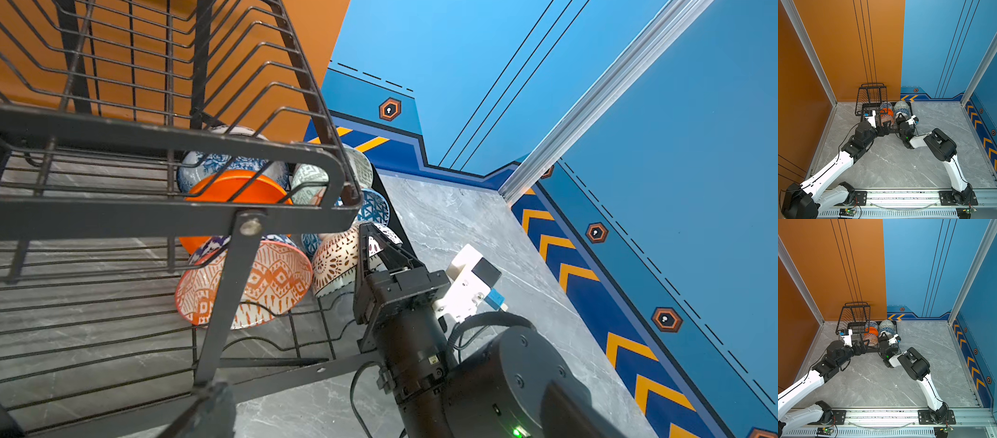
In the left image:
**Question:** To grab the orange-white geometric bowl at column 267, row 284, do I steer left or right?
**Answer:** Left!

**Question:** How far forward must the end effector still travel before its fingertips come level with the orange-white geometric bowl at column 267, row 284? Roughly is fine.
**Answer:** 22 cm more.

